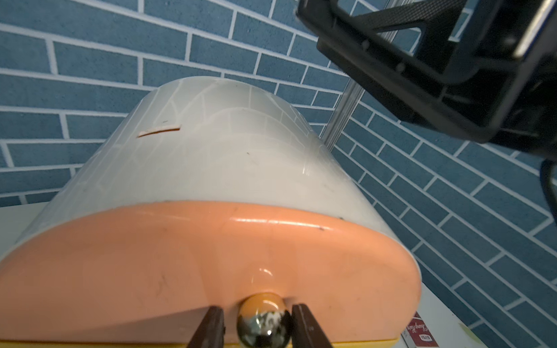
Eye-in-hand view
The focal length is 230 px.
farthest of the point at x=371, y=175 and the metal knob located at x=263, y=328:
the point at x=371, y=175
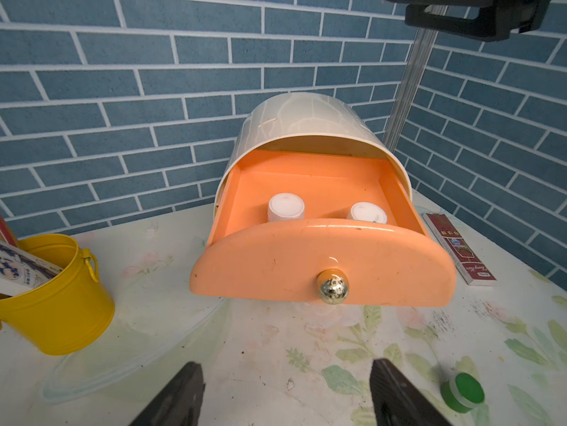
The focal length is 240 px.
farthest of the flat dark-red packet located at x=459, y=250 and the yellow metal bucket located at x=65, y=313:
the flat dark-red packet
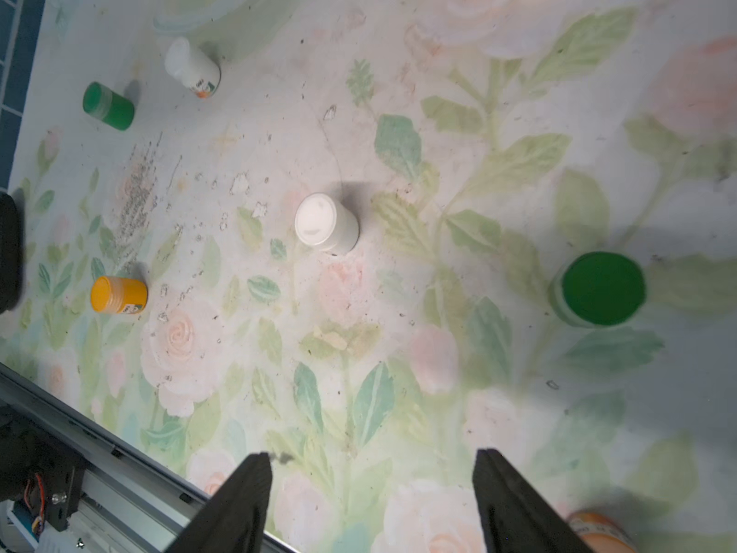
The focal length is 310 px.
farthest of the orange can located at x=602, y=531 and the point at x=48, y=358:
the point at x=48, y=358
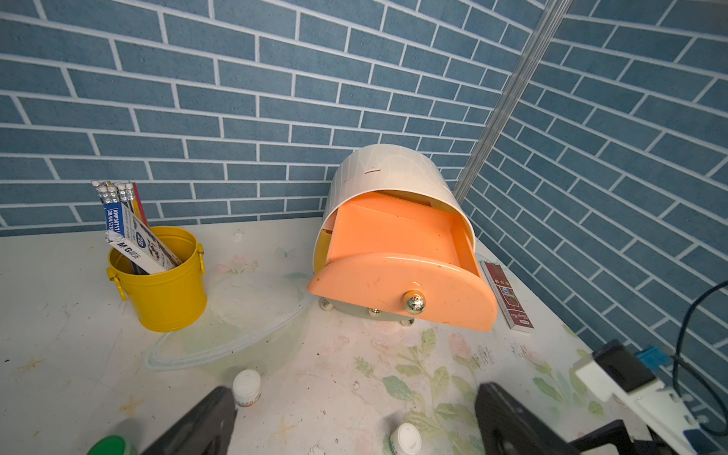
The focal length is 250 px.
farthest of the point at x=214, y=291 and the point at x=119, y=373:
the point at x=214, y=291
